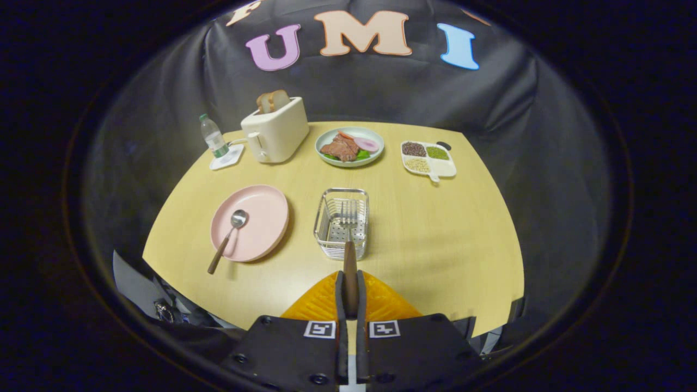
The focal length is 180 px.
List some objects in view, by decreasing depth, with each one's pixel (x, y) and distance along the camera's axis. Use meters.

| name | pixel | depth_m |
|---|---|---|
| white coaster | [233, 154] | 0.559 |
| plate of food | [344, 146] | 0.474 |
| white divided tray | [438, 167] | 0.459 |
| bread slice | [278, 99] | 0.421 |
| white toaster | [273, 137] | 0.420 |
| bread slice | [263, 104] | 0.412 |
| clear plastic bottle | [210, 131] | 0.407 |
| pink plate | [266, 207] | 0.395 |
| spoon with brown handle | [239, 218] | 0.364 |
| metal wire basket | [331, 236] | 0.344 |

